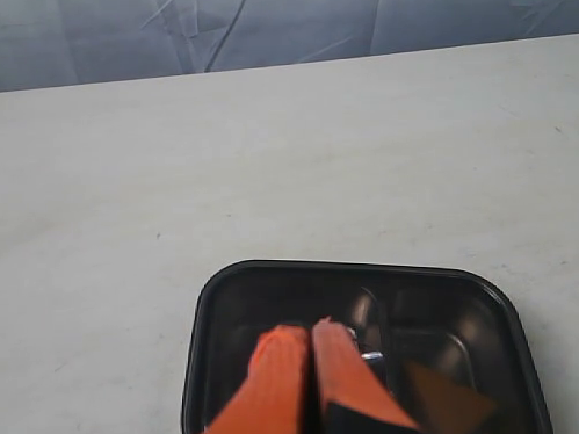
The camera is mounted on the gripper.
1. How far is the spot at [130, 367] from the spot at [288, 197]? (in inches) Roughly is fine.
About 8 in, straight-line.
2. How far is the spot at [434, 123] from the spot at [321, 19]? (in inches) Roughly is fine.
About 9 in, straight-line.
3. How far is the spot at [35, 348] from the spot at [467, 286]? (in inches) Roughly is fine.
About 13 in, straight-line.
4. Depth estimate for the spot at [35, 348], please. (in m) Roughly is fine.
Roughly 0.43 m from the viewpoint.
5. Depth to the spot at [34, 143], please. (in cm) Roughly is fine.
57 cm, roughly.
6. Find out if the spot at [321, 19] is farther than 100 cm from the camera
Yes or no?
No.
